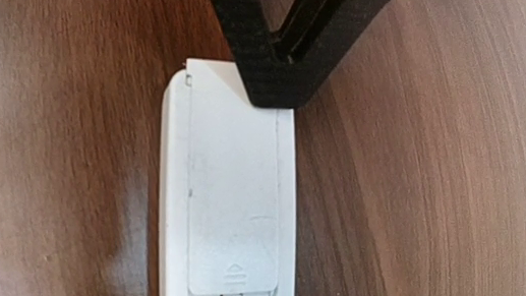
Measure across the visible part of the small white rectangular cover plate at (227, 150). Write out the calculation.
Actual size ≈ 3.5 cm
Edge pixels: (160, 234), (294, 234)
Size in pixels = 294 − 160 = 134 px
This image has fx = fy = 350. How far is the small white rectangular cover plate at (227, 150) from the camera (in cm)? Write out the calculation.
Depth = focal length × actual size ÷ size in pixels = 350 × 3.5 ÷ 134 = 9.1 cm
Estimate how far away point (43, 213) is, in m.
0.091
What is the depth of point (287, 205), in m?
0.089
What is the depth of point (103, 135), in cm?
9.9
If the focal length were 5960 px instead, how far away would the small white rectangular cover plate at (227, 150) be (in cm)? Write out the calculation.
Depth = focal length × actual size ÷ size in pixels = 5960 × 3.5 ÷ 134 = 155.7 cm
